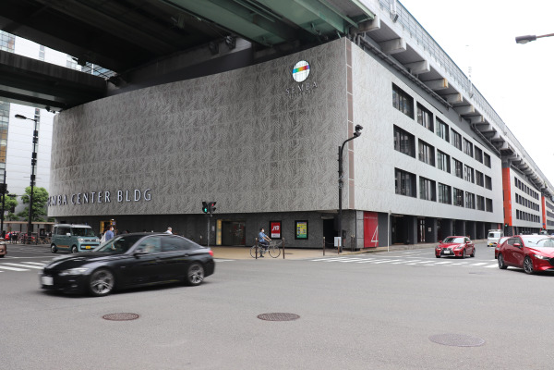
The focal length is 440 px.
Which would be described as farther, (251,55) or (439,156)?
(439,156)

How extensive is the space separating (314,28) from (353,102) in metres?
6.52

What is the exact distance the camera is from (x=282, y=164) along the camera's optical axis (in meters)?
36.6

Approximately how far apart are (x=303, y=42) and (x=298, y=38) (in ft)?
2.07

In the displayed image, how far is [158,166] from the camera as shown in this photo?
151 feet

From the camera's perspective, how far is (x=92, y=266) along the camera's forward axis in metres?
10.0

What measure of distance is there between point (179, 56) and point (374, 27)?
869 inches

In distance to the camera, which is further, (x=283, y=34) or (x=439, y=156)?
(x=439, y=156)

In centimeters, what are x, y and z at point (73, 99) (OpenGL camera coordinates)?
(-2622, 1100, -5619)

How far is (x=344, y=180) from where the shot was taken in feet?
110

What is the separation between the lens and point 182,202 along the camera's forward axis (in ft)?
142

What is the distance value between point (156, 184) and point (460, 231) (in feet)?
139

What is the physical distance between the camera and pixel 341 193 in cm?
2981

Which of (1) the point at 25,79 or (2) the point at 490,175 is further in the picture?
(2) the point at 490,175

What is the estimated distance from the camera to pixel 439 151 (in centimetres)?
5334

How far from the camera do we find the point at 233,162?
3981 centimetres

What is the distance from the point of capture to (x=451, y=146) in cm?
5684

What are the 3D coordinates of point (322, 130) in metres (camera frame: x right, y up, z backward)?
(3.61, 4.26, -34.44)

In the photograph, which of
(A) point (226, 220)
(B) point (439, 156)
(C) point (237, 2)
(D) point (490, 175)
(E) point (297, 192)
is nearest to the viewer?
(C) point (237, 2)

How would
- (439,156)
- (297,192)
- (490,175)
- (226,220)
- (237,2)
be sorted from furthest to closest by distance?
(490,175)
(439,156)
(226,220)
(297,192)
(237,2)

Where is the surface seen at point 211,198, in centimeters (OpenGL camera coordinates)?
(-615, -126, -4122)

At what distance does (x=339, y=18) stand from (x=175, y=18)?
14.1m

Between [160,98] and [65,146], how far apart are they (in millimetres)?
19827
